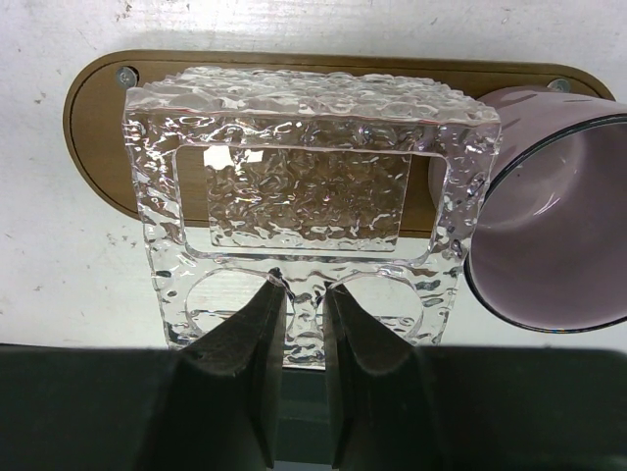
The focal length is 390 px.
Pixel (104, 233) is how far from the camera? Give it in centimeters. 28
Pixel (316, 93) is how far from the camera? Give it in centimeters. 12
Pixel (17, 21) is how far from the camera? Give it in centimeters. 21
Pixel (299, 388) is how far from the camera? Give it in centimeters. 35
Pixel (222, 437) is how far from the camera? Give it in centimeters. 5
